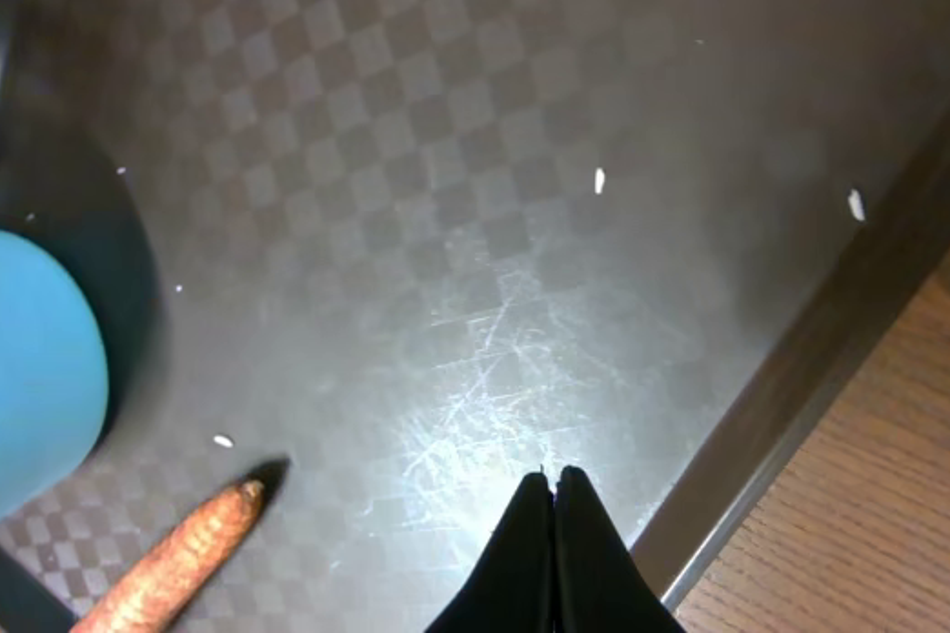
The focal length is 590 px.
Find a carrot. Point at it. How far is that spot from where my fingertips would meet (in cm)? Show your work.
Where the fingertips would meet: pixel (541, 519), depth ≈ 9.5 cm
Carrot: pixel (137, 608), depth ≈ 20.4 cm
Ahead = object depth − fingertip depth = 20.4 − 9.5 = 10.9 cm
Right of the fingertips ≈ -14.1 cm
Down from the fingertips ≈ 7.2 cm
Total distance = √(ahead² + right² + down²) = √(10.9² + (-14.1)² + 7.2²) = 19.2 cm
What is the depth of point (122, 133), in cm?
20.1
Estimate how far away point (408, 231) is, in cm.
17.3
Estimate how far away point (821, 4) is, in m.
0.133
